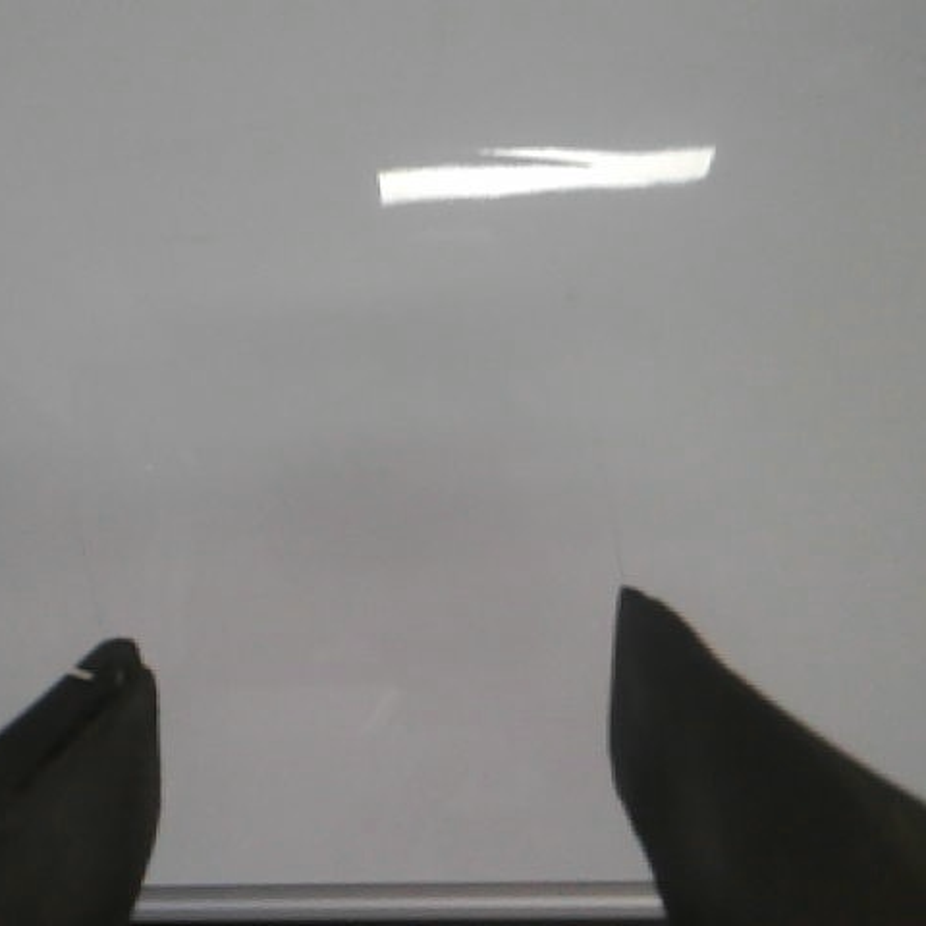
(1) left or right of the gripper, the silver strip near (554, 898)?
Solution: Right.
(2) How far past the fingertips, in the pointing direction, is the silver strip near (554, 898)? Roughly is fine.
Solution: 24 cm.
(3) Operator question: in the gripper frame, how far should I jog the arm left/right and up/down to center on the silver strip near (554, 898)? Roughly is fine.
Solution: Right 8 cm, down 28 cm.
